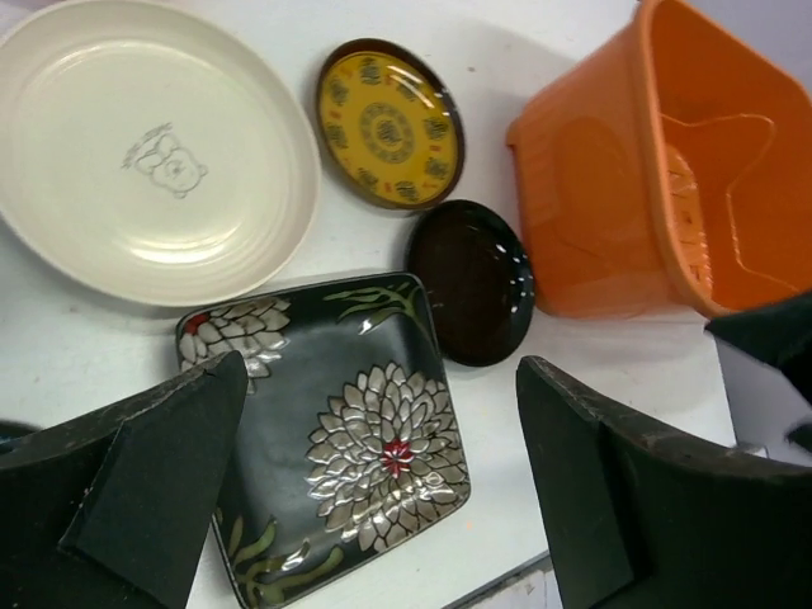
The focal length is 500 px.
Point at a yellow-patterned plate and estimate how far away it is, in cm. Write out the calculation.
Pixel: (390, 126)
Edges: (331, 53), (448, 194)
Apparent size = √((448 − 331)² + (194 − 53)²) = 183 px
Actual size ≈ 15.0 cm
Distance from the camera = focal length × actual size / apparent size = 500 × 15.0 / 183 = 41.0 cm
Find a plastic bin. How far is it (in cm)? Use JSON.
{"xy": [675, 114], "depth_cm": 59.6}
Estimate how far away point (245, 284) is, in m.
0.33
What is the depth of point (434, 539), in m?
0.40
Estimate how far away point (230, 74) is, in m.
0.35
